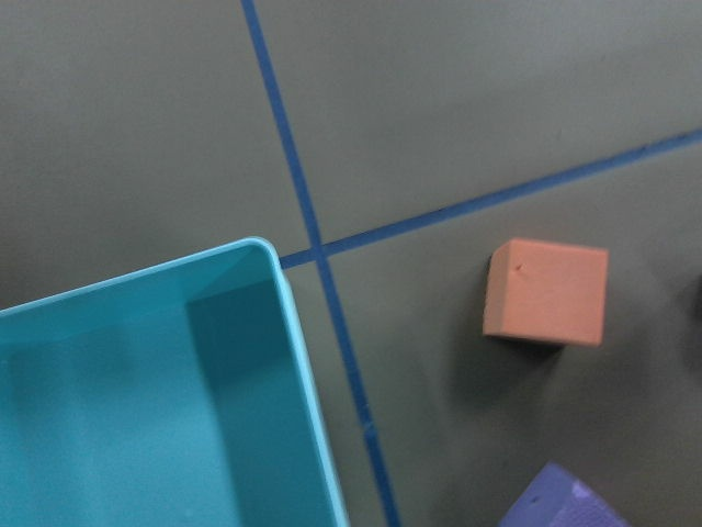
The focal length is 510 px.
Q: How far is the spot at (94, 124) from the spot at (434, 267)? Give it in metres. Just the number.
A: 0.291
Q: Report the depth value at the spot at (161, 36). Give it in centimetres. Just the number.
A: 41.5
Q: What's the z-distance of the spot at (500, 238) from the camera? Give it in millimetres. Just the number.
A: 398
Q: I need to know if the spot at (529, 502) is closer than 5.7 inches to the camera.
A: No
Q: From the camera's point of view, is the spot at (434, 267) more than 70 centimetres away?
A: No
